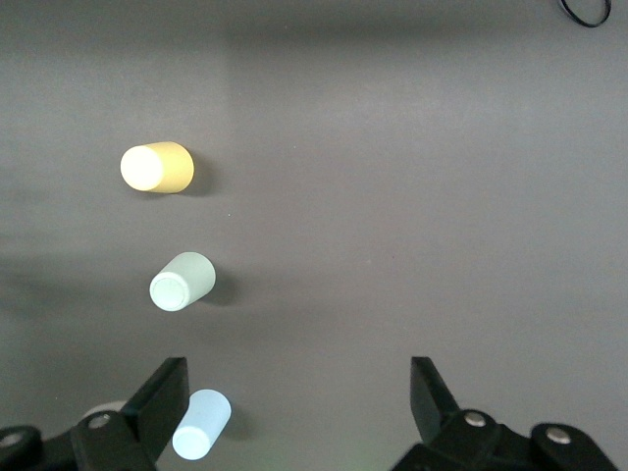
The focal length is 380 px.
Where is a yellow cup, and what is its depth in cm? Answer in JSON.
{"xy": [160, 167], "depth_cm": 48.8}
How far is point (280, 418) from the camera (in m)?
0.641
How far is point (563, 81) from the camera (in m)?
0.522
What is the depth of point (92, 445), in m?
0.095
